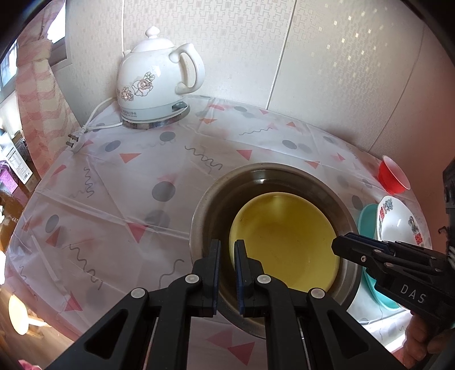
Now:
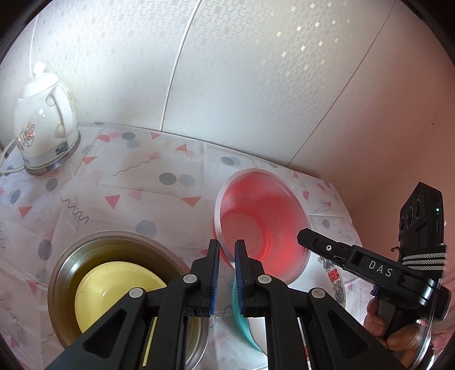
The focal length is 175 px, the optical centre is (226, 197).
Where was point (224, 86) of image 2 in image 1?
[322, 75]
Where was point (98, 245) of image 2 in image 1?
[260, 175]
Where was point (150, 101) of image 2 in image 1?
[260, 81]
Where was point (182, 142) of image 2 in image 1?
[289, 120]
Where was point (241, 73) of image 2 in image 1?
[334, 66]
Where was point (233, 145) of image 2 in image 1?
[327, 129]
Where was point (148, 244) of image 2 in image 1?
[308, 178]
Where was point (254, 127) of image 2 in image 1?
[344, 114]
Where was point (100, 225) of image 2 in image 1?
hidden
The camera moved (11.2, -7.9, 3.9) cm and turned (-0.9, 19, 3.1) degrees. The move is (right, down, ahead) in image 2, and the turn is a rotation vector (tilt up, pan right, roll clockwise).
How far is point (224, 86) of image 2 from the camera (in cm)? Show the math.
Same point in image 1: (322, 75)
Lens distortion: too large to triangulate
Estimated depth ≈ 31.4 cm
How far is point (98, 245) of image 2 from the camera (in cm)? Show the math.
Same point in image 1: (260, 175)
Lens distortion: too large to triangulate
Estimated depth ≈ 14.8 cm
